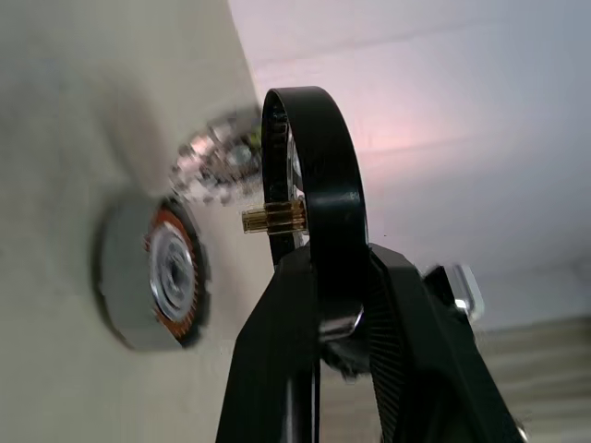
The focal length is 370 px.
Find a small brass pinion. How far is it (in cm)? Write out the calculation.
Location: (274, 218)
Edges: (272, 203), (276, 235)
Apparent size = √((276 - 272)² + (235 - 203)²) = 32 px
Physical size ≈ 1.1 cm
Distance from the camera = focal length · physical size / apparent size = 370 · 1.1 / 32 = 12.7 cm
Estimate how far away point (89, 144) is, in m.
0.189
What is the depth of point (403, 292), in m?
0.072
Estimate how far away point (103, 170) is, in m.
0.200
